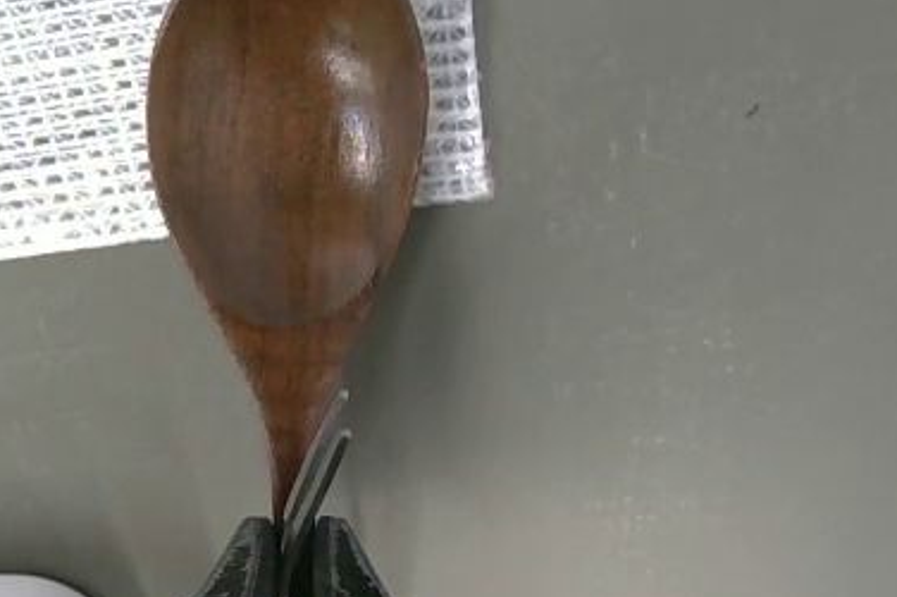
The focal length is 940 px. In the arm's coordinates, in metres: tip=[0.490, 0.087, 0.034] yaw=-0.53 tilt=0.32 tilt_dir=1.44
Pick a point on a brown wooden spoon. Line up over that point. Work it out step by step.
Brown wooden spoon: at (287, 89)
Where the gripper would land: (309, 486)
Offset right in the image ≈ 0.001 m
Offset up in the image ≈ 0.072 m
Image right, in the arm's axes = (cos(yaw), sin(yaw)) = (cos(-0.53), sin(-0.53)) = (0.863, -0.506)
Image up, in the arm's axes = (-sin(yaw), cos(yaw)) = (0.506, 0.863)
Move = offset right * image right + offset up * image up = 0.001 * (0.863, -0.506) + 0.072 * (0.506, 0.863) = (0.037, 0.062) m
Goal = tip + move = (0.490, 0.087) + (0.037, 0.062) = (0.527, 0.149) m
Length of the move = sqrt(0.037^2 + 0.062^2) = 0.072 m
Lined up to begin with (within 0.02 m)? 0.072 >= 0.02, so no
